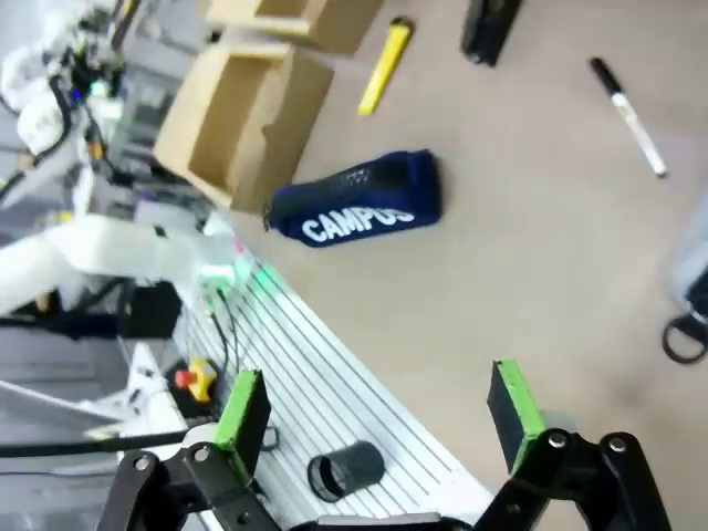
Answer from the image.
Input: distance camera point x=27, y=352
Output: Point x=27, y=352 has a depth from the camera of 291.4 centimeters.
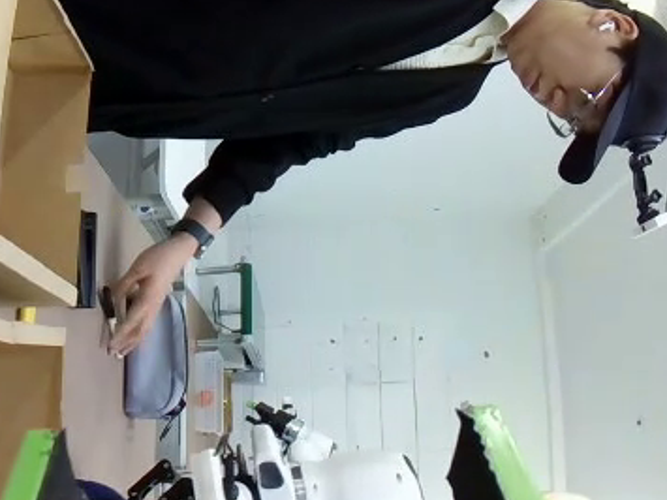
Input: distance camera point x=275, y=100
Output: Point x=275, y=100 has a depth from the camera of 80.6 centimeters.
